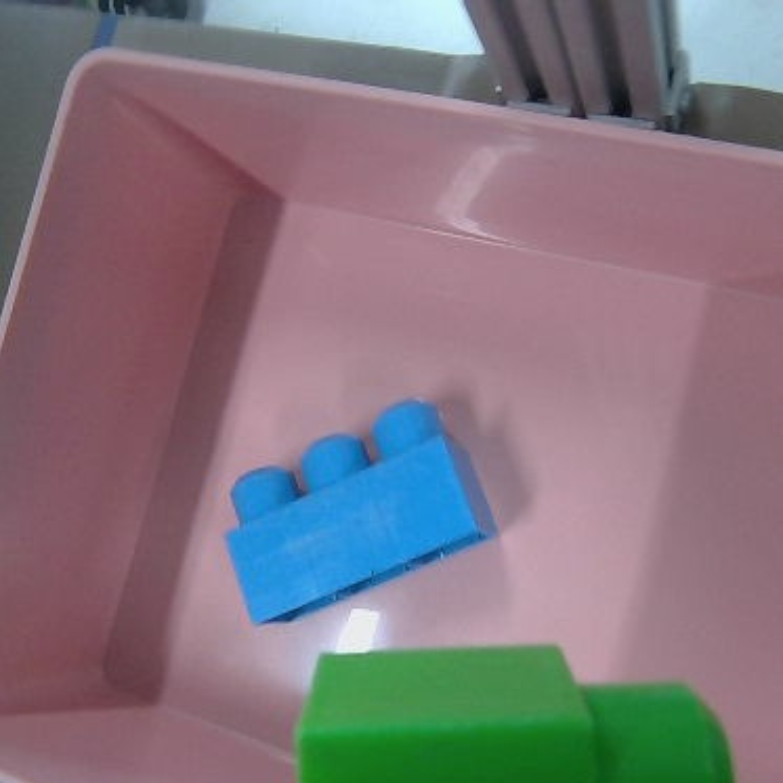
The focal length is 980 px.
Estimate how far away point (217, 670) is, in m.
0.39
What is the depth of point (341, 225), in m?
0.39
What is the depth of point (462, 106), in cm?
27.6
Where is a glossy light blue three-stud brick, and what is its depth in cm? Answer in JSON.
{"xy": [368, 519], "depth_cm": 33.8}
